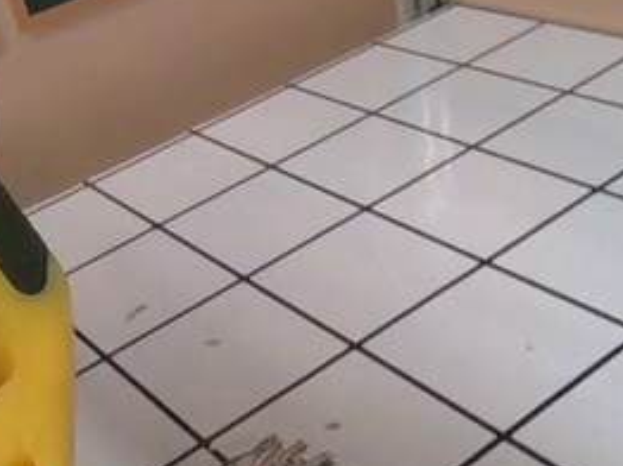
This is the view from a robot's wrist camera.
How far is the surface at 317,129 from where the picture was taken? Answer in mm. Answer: It's roughly 734 millimeters from the lens.
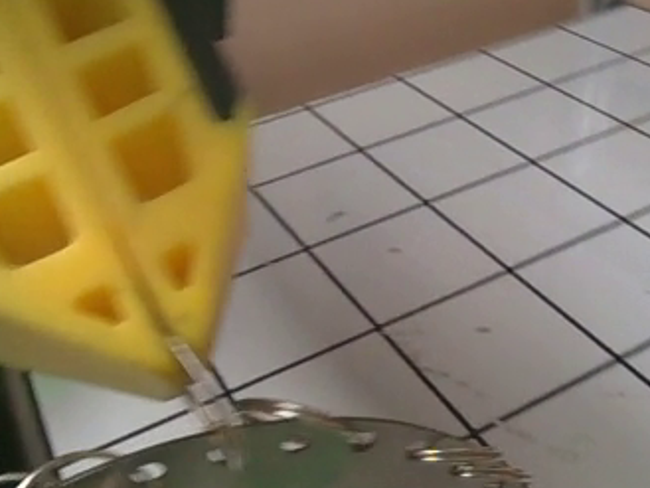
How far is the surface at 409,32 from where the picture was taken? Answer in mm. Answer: It's roughly 832 millimeters from the lens.
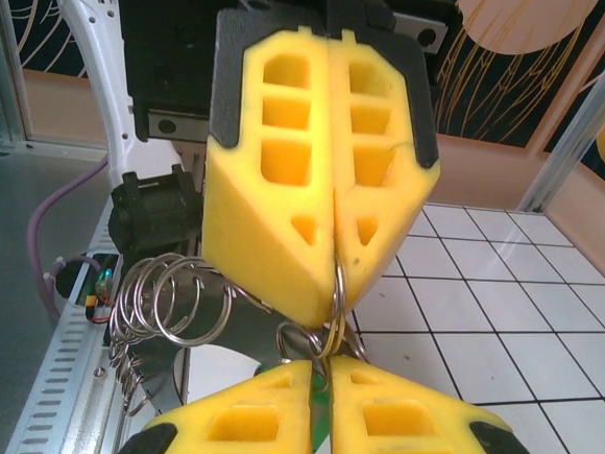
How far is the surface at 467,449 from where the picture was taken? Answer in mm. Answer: It's roughly 56 millimeters from the lens.
